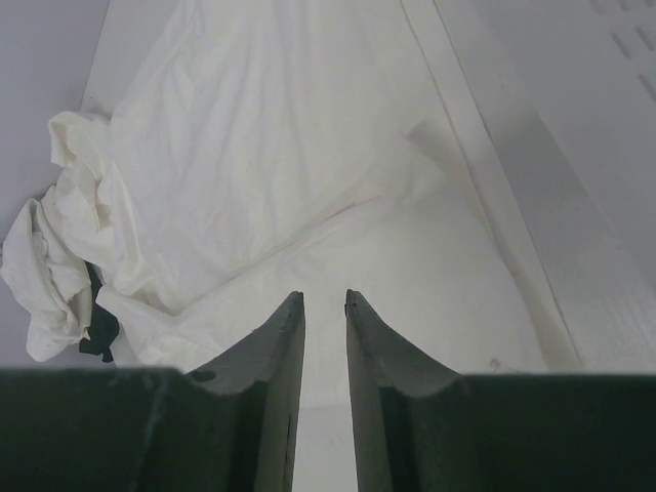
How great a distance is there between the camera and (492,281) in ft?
0.67

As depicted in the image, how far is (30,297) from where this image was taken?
0.69 metres

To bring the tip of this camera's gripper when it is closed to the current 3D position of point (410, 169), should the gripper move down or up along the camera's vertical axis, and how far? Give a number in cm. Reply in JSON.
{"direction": "up", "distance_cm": 6.2}

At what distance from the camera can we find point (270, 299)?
34.3 centimetres

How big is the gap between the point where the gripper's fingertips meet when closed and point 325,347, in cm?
17.4

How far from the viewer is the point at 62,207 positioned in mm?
533

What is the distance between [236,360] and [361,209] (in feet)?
0.57

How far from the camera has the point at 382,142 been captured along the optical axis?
0.22 meters

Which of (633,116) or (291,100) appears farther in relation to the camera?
(291,100)

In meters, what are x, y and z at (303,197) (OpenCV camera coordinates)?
(-0.017, -0.037, 0.277)

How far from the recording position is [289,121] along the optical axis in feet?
0.87

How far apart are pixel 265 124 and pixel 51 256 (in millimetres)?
551

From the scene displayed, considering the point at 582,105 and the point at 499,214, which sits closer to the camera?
the point at 582,105

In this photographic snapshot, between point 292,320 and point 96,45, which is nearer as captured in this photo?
point 292,320

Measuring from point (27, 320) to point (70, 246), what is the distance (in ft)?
1.15

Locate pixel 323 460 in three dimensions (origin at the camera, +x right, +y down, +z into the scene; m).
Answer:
(-0.005, 0.193, 0.368)

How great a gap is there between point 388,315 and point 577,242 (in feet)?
0.39

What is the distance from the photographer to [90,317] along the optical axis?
2.184 ft

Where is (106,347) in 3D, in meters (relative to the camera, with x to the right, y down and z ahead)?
(-0.427, 0.185, 0.759)

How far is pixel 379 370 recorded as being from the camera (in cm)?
7.6

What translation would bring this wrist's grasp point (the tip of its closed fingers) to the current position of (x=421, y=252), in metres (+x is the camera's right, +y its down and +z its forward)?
(0.054, -0.017, 0.077)

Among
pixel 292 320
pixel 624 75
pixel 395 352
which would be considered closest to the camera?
pixel 395 352

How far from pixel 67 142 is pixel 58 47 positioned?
0.11m

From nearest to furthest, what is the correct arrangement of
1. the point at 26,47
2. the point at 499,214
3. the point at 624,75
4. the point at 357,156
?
the point at 624,75, the point at 499,214, the point at 357,156, the point at 26,47

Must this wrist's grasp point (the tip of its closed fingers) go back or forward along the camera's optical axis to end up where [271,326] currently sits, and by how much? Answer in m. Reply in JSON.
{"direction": "back", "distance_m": 0.044}

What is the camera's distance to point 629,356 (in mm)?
173

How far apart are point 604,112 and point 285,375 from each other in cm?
15.9
